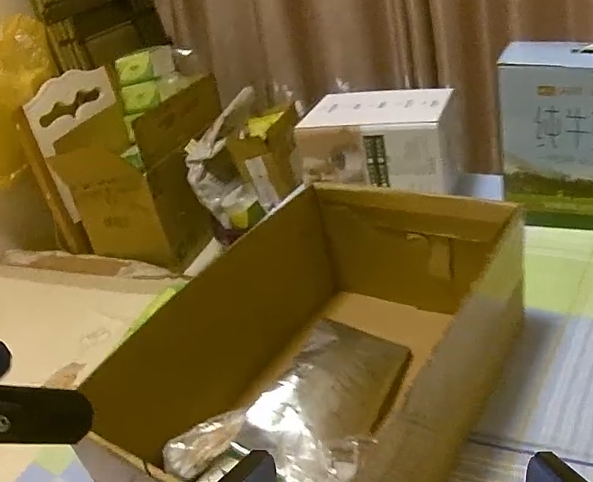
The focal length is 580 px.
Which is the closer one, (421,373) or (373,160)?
(421,373)

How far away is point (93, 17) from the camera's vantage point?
5.892ft

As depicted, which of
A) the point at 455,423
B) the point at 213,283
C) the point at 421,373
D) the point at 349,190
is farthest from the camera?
the point at 349,190

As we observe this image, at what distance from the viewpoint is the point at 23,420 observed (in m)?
0.186

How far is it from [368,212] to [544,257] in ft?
0.699

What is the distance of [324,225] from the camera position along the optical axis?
0.584 m

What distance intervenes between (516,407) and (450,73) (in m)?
1.288

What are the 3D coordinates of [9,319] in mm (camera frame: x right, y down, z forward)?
(-731, 170, 1332)

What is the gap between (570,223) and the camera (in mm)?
625

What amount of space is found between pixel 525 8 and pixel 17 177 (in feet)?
4.722

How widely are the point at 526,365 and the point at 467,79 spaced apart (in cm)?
126.2

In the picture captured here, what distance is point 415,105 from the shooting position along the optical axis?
699 millimetres

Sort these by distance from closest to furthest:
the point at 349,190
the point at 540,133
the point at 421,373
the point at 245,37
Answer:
1. the point at 421,373
2. the point at 349,190
3. the point at 540,133
4. the point at 245,37

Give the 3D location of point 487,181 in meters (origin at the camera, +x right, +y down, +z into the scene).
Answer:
(0.257, -0.085, 0.761)

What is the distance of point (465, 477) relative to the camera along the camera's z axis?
38.2cm

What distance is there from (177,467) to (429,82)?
55.22 inches

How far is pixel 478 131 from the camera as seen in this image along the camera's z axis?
5.354 ft

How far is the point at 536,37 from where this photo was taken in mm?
1396

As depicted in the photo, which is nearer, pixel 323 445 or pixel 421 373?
pixel 421 373

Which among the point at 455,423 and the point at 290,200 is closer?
the point at 455,423

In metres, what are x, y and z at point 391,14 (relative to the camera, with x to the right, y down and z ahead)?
(0.248, -0.657, 1.570)

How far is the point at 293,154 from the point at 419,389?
3.479 feet

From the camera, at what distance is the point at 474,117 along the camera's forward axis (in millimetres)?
1608
